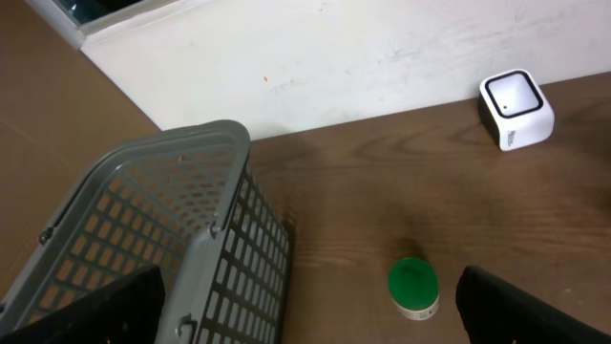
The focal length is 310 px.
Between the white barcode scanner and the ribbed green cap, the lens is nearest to the ribbed green cap.
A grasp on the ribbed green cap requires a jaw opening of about 6.2 cm.
